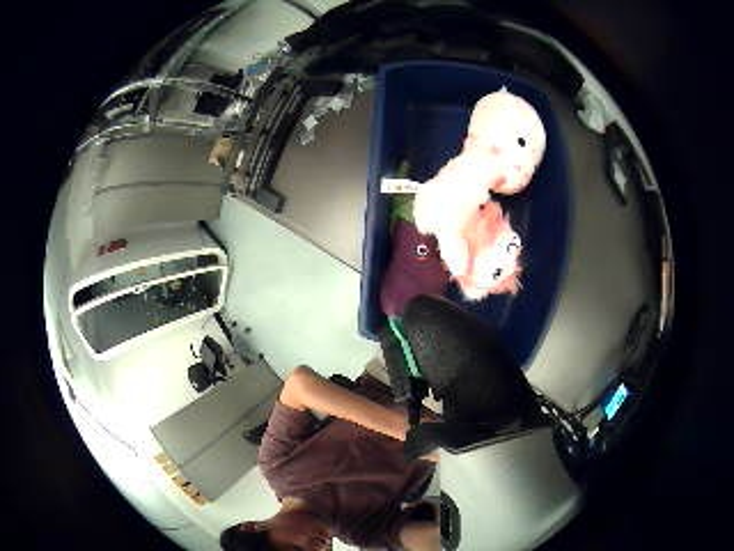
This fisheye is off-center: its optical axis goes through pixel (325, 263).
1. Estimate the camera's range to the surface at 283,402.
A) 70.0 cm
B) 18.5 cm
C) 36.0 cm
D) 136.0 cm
C
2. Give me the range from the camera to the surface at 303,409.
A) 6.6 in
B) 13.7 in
B
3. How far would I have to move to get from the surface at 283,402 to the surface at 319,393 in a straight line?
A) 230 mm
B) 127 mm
B
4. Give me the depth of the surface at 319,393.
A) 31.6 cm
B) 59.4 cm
A
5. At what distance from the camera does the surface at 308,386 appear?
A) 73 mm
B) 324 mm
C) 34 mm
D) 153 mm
B
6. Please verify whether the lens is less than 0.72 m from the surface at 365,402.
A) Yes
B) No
A
